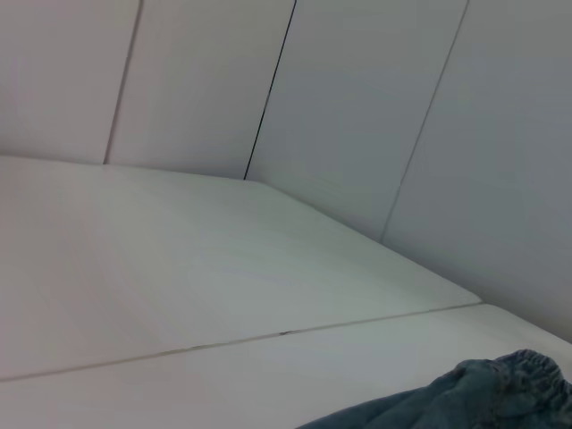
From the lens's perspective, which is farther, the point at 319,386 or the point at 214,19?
the point at 214,19

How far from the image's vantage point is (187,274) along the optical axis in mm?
617

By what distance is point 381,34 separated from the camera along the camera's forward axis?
1072mm

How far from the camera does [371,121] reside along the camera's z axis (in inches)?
42.68

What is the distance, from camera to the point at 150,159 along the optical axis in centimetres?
105.9

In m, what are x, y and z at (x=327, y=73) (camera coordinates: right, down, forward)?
(0.100, -0.304, 1.150)

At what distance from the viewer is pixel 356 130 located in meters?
1.11

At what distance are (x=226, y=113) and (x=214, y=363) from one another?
31.10 inches

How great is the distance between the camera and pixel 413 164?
3.350 ft

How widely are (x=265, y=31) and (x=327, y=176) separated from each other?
33.4 centimetres

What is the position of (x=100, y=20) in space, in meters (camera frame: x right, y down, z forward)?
(-0.291, -0.322, 0.892)

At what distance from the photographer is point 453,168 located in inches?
38.16

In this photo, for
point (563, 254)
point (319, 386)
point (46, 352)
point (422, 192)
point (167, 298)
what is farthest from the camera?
point (422, 192)

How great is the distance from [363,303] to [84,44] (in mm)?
606

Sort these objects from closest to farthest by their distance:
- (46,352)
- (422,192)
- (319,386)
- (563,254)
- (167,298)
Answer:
(46,352)
(319,386)
(167,298)
(563,254)
(422,192)

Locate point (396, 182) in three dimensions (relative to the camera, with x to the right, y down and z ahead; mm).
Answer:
(223, -67, 1044)

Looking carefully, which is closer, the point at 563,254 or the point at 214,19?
the point at 563,254

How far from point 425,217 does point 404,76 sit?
27.3cm

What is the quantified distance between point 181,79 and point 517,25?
1.959 ft

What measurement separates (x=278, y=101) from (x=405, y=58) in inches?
12.22

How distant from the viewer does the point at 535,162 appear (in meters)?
0.88

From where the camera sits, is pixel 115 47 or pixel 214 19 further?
pixel 214 19

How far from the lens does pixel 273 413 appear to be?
1.352ft
